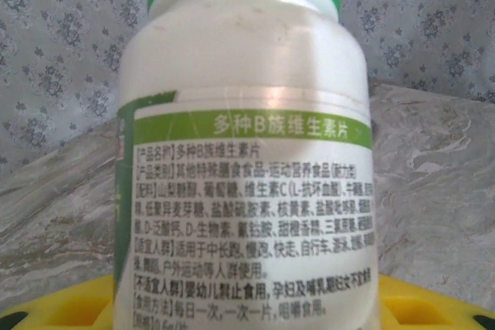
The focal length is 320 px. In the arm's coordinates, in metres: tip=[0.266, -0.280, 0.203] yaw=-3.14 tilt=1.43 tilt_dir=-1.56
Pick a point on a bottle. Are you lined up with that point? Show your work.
Bottle: pixel (247, 258)
Spot straight below the gripper: (247, 282)
Gap right in the picture ≈ 0.005 m
Gap up in the picture ≈ -0.030 m, after correcting for the viewing angle (in raw pixels, the point is above the landing spot)
Picture right, in the arm's axes = (cos(yaw), sin(yaw)) = (cos(-3.14), sin(-3.14)) = (-1.000, -0.002)
Picture up, in the arm's axes = (-sin(yaw), cos(yaw)) = (0.002, -1.000)
Move = gap right × picture right + gap up × picture up = 0.005 × (-1.000, -0.002) + (-0.030) × (0.002, -1.000) = (-0.005, 0.030) m
New position = tip + move = (0.266, -0.280) + (-0.005, 0.030) = (0.261, -0.250) m
Length of the move = √((-0.005)² + 0.030²) = 0.030 m
Lined up (within 0.02 m)? 0.030 ≥ 0.02, so no
